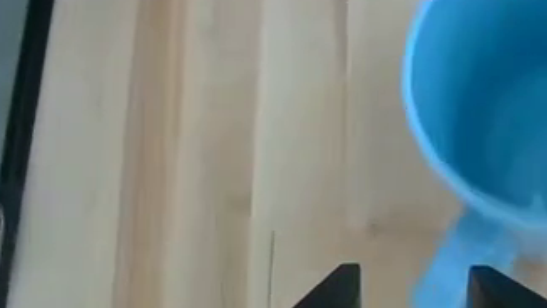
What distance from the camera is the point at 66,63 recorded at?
344 mm

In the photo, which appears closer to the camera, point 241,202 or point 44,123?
point 241,202

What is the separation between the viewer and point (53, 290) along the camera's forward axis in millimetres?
300

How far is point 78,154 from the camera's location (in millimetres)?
320

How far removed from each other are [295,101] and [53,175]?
144 millimetres

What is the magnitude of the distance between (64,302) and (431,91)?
222mm

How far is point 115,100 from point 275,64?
0.313 ft

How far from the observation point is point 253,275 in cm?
25.1

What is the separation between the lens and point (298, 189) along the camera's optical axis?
0.829ft

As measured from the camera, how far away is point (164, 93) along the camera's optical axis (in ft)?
1.004

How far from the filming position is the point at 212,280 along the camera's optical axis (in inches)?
10.22

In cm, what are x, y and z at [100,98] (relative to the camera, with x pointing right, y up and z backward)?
(-9.2, 2.9, -32.5)

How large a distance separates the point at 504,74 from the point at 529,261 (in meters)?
0.073

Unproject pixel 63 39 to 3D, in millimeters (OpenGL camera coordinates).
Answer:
(-119, 65, -352)

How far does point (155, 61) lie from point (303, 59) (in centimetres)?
8.7

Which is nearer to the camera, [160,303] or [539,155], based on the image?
[539,155]

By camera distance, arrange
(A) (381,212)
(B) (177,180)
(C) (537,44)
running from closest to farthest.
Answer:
(C) (537,44)
(A) (381,212)
(B) (177,180)

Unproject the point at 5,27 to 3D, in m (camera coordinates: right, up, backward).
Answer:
(-0.160, 0.076, -0.379)

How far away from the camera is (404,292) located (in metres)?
0.217

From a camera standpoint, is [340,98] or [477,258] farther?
[340,98]

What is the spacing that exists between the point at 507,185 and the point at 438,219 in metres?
0.031

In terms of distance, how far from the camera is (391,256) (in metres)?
0.224

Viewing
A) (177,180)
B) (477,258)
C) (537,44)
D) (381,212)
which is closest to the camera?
(477,258)
